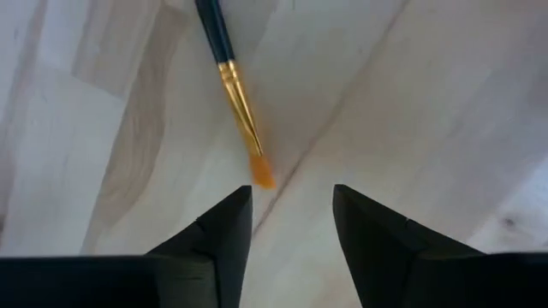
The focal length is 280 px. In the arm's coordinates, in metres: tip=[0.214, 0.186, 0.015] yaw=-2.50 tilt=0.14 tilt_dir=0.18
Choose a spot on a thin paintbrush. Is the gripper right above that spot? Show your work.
Thin paintbrush: at (263, 175)
Spot straight below the gripper: (301, 176)
Offset right in the image: about -0.018 m
Offset up in the image: about 0.000 m
Image right, in the arm's axes = (cos(yaw), sin(yaw)) = (cos(-2.50), sin(-2.50)) = (-0.801, -0.598)
Image up, in the arm's axes = (-sin(yaw), cos(yaw)) = (0.598, -0.801)
Move = offset right * image right + offset up * image up = -0.018 * (-0.801, -0.598) + 0.000 * (0.598, -0.801) = (0.014, 0.011) m
Target = tip + move = (0.214, 0.186) + (0.014, 0.011) = (0.228, 0.197) m
Distance to move = sqrt(0.014^2 + 0.011^2) = 0.018 m
Lined up (within 0.02 m)? 0.018 < 0.02, so yes
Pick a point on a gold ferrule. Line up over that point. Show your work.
Gold ferrule: at (233, 84)
Spot straight below the gripper: (301, 176)
Offset right in the image: about -0.030 m
Offset up in the image: about 0.041 m
Image right, in the arm's axes = (cos(yaw), sin(yaw)) = (cos(-2.50), sin(-2.50)) = (-0.801, -0.598)
Image up, in the arm's axes = (-sin(yaw), cos(yaw)) = (0.598, -0.801)
Move = offset right * image right + offset up * image up = -0.030 * (-0.801, -0.598) + 0.041 * (0.598, -0.801) = (0.049, -0.015) m
Target = tip + move = (0.214, 0.186) + (0.049, -0.015) = (0.263, 0.171) m
Distance to move = sqrt(0.049^2 + (-0.015)^2) = 0.051 m
Lined up before moving (within 0.02 m)? 0.051 >= 0.02, so no
